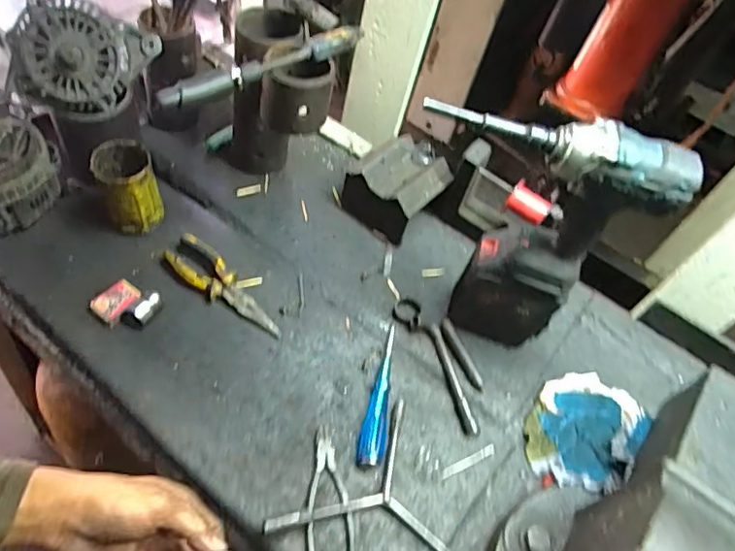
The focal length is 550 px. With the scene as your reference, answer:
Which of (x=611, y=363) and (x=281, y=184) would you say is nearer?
(x=611, y=363)

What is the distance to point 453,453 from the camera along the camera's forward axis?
0.656 metres

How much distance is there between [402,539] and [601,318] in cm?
45.6

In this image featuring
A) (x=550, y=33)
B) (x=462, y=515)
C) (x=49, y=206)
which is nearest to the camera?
(x=462, y=515)

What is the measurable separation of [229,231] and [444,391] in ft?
1.256

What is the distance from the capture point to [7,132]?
0.653 meters

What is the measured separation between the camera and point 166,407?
24.93 inches

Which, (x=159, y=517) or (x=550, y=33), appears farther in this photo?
(x=550, y=33)

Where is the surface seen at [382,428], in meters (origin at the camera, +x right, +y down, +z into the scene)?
(0.017, 0.181, 0.650)

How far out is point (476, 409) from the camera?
2.313 feet

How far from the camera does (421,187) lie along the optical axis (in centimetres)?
80.4

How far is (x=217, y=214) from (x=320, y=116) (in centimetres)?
24.1

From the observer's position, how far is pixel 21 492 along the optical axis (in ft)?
1.262

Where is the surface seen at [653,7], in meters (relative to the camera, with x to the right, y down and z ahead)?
(0.410, -0.385, 0.813)

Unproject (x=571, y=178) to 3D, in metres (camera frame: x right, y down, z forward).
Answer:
(0.194, -0.093, 0.536)

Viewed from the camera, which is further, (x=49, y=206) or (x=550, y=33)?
(x=550, y=33)

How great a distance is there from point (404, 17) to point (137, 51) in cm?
45.1

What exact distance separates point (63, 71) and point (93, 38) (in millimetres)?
60

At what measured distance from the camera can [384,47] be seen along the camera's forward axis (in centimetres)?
100.0

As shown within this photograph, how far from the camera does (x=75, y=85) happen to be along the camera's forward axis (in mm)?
687

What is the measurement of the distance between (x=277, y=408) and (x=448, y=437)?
0.688 ft

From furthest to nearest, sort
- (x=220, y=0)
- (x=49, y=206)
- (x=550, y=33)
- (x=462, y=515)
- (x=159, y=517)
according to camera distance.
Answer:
(x=550, y=33) > (x=220, y=0) > (x=49, y=206) > (x=462, y=515) > (x=159, y=517)

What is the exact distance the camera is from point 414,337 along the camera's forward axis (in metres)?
0.748
